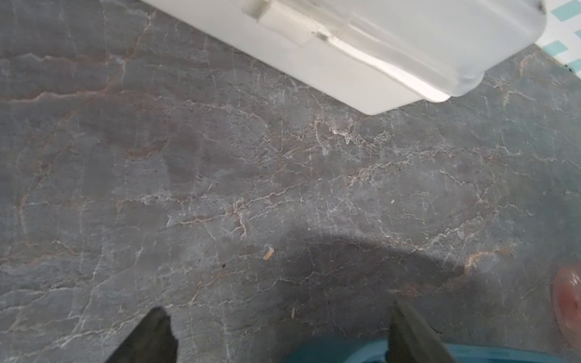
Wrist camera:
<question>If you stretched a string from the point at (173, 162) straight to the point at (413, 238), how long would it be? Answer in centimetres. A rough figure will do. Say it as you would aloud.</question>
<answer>twenty centimetres</answer>
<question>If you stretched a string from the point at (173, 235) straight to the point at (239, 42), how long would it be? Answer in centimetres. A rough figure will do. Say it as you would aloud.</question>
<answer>twelve centimetres</answer>
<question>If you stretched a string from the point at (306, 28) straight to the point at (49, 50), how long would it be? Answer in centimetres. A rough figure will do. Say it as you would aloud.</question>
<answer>fourteen centimetres</answer>
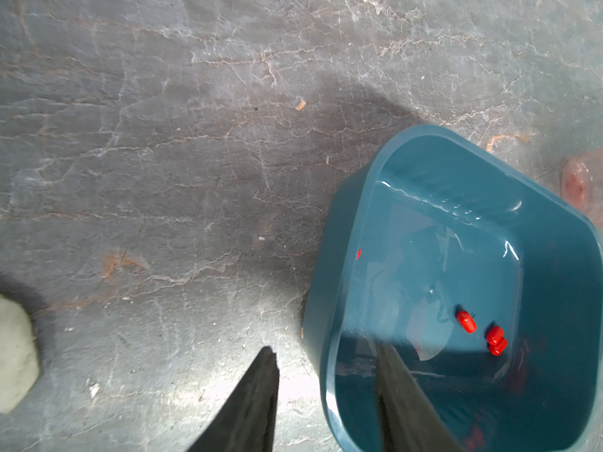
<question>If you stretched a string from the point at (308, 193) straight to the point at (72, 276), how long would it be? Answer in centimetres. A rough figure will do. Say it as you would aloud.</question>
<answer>thirteen centimetres</answer>
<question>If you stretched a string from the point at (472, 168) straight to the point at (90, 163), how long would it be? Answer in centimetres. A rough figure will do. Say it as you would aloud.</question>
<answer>twenty-two centimetres</answer>
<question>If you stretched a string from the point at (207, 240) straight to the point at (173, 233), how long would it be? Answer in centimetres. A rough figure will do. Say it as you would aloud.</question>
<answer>two centimetres</answer>
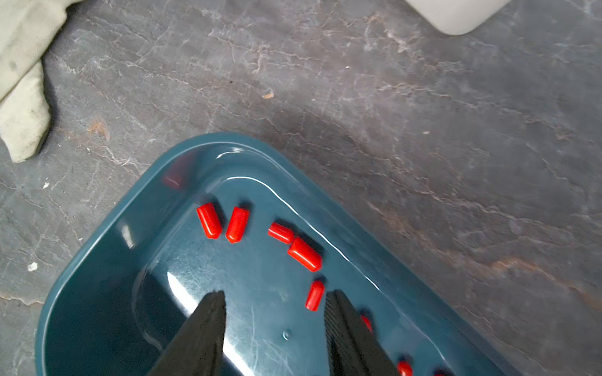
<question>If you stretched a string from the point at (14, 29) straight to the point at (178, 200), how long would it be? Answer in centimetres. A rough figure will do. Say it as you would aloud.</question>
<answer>nineteen centimetres</answer>
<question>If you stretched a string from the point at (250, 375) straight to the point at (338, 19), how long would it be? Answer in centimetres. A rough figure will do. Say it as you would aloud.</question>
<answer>twenty-five centimetres</answer>
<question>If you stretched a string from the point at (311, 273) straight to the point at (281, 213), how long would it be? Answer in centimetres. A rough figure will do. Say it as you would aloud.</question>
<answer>four centimetres</answer>
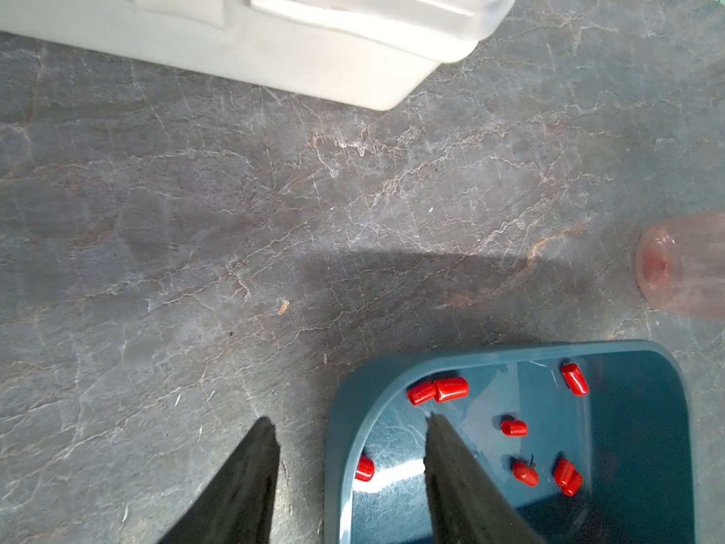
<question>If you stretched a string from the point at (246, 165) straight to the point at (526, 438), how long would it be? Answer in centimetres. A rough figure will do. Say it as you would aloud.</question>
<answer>twenty-seven centimetres</answer>
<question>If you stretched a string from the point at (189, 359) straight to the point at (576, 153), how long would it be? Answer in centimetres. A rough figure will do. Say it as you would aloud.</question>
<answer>thirty-four centimetres</answer>
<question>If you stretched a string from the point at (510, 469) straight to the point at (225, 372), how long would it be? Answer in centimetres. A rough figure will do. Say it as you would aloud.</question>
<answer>twenty-one centimetres</answer>
